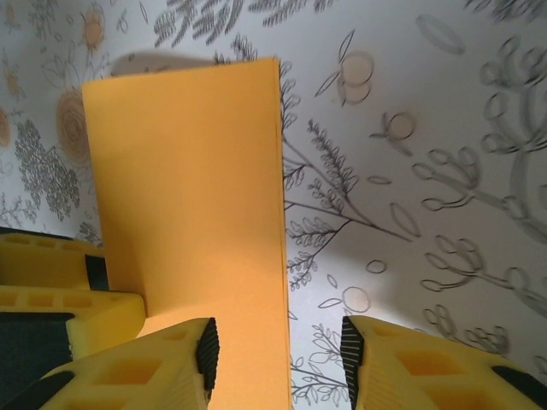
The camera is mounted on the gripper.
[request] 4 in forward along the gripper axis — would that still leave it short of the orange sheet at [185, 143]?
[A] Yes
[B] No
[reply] B
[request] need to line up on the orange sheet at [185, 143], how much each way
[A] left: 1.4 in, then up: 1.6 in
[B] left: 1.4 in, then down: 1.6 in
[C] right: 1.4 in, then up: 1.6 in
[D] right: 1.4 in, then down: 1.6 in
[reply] A
